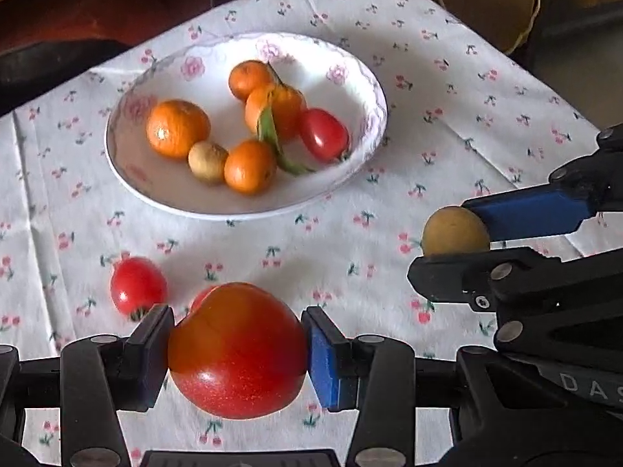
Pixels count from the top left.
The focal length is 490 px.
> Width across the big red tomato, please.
About 3.8 centimetres.
